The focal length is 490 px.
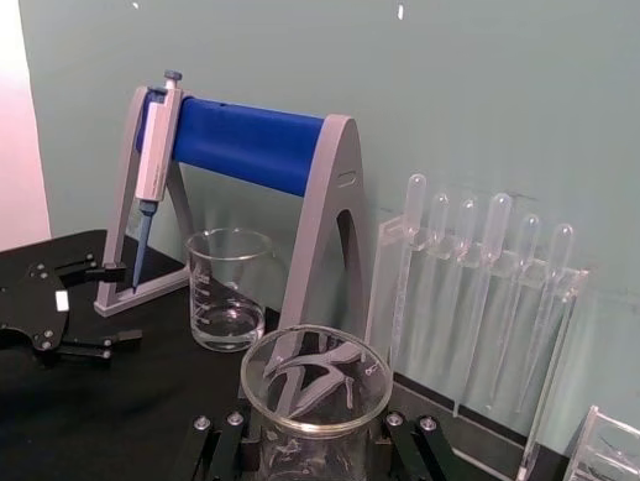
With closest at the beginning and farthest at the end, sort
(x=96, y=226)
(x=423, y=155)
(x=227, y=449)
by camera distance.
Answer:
(x=227, y=449) → (x=423, y=155) → (x=96, y=226)

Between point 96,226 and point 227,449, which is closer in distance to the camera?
point 227,449

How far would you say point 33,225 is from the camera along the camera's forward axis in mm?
1014

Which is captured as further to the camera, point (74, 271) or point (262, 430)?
point (74, 271)

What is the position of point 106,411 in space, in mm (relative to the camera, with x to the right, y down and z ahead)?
(-195, 156, 436)

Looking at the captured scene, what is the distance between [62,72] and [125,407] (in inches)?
25.97

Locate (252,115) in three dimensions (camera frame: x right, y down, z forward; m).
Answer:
(-0.063, -0.117, 0.448)

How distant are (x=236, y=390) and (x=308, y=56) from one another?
348 mm

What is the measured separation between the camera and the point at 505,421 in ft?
1.534

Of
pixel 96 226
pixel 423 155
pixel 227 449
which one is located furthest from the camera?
pixel 96 226

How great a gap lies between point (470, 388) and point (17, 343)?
15.67 inches

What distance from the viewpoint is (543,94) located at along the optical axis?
0.377 m

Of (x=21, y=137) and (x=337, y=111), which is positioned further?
(x=21, y=137)

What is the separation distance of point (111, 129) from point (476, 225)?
2.065ft

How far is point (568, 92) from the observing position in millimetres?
366

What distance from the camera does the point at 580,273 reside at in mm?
354

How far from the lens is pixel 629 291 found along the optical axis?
1.241 feet

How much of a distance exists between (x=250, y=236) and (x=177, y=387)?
18.5cm

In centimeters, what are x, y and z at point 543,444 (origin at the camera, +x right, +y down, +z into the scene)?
(19.9, 18.3, 45.2)

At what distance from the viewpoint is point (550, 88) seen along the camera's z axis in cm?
37.3

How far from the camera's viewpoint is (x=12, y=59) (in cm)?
88.1

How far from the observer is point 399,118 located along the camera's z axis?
0.456 metres

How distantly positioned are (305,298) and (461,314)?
0.154 meters
